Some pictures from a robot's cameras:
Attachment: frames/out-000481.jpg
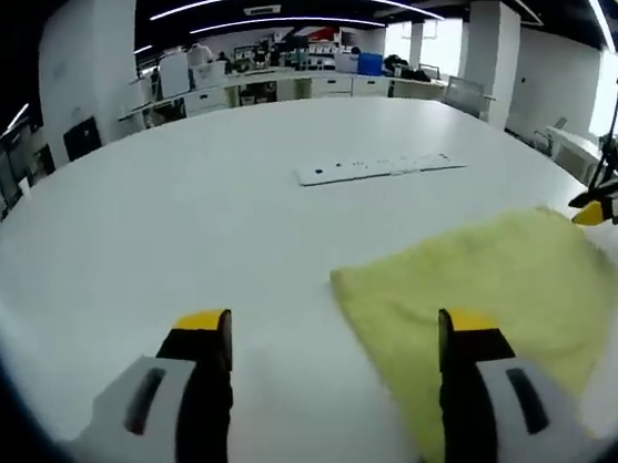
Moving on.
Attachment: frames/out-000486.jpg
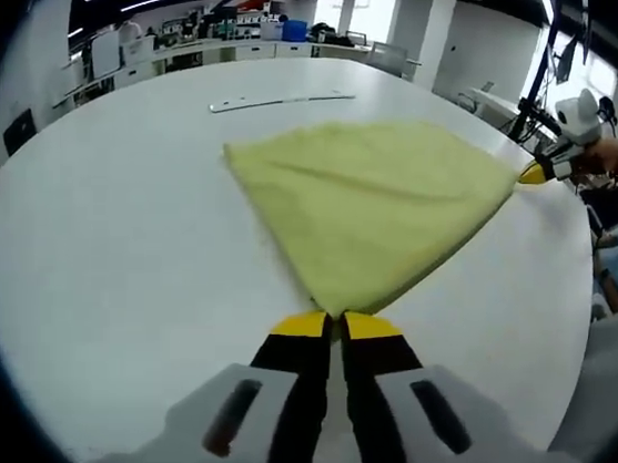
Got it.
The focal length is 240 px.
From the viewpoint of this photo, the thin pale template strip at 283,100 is 370 millimeters away.
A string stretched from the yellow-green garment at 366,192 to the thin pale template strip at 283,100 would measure 278 millimeters.
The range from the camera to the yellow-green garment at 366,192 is 203 millimeters.
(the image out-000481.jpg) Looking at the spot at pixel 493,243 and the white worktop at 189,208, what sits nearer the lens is the spot at pixel 493,243.
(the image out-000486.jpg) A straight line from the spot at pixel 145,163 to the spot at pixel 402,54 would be 2859 millimeters long.
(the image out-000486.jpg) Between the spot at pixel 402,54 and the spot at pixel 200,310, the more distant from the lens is the spot at pixel 402,54.
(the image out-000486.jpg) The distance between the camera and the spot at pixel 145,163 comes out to 228 millimeters.
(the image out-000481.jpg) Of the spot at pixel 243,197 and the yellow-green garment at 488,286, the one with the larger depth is the spot at pixel 243,197.
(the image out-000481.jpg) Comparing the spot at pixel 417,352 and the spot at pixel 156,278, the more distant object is the spot at pixel 156,278.
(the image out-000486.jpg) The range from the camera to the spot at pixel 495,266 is 161 millimeters.
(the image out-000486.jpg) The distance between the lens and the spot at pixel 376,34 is 3524 millimeters.
